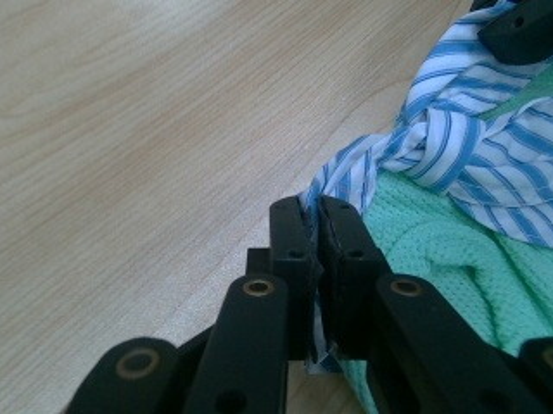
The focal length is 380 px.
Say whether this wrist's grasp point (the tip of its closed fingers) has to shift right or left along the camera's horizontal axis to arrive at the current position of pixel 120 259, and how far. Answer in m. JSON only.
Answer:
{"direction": "left", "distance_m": 0.062}

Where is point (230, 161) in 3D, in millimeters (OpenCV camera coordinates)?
(-18, -18, 145)

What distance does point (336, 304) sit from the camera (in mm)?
75

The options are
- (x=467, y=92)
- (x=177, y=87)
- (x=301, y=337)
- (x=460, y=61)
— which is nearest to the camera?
(x=301, y=337)

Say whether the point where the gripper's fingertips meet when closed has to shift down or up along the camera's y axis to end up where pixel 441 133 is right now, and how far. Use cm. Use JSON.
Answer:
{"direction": "up", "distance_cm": 3.1}

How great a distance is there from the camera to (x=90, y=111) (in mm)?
147

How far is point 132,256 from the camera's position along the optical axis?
0.130m

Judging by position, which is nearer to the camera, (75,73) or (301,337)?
(301,337)

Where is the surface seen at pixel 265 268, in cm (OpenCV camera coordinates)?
(-0.3, 1.5, 8.9)

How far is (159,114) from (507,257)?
13.4 cm

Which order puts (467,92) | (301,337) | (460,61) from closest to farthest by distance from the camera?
(301,337) < (460,61) < (467,92)

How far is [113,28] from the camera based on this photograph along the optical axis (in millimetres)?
162

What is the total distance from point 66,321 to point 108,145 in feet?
0.214

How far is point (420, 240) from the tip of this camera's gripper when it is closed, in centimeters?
3.6

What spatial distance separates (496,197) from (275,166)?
0.078m

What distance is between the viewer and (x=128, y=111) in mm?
149

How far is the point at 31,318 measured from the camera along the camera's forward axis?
121 millimetres

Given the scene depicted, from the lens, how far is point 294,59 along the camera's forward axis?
164 mm

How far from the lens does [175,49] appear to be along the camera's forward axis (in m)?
0.161

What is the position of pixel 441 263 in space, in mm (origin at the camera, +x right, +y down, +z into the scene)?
(49, 17, 112)

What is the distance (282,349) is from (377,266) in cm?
2.7

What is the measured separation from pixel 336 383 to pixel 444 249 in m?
0.055

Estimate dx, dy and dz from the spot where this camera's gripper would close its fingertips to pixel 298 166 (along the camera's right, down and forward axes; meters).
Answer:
(0.001, -0.023, 0.033)

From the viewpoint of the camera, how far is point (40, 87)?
0.489 feet

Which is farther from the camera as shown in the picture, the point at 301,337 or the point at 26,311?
the point at 26,311

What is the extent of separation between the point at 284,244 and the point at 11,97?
0.136 m
